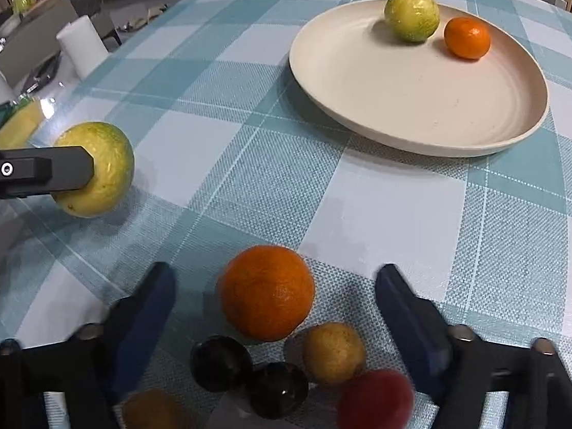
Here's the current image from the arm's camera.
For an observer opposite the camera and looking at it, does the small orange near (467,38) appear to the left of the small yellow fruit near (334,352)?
Yes.
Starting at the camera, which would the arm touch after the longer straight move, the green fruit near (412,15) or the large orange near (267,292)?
The green fruit.
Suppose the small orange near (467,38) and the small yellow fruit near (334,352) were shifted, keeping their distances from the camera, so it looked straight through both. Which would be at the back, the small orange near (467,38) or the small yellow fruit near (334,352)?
The small orange.
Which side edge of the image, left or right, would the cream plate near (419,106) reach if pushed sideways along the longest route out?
Left.
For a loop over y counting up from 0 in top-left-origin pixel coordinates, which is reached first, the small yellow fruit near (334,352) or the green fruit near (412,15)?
The green fruit.
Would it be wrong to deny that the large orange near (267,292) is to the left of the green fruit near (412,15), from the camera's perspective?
Yes.
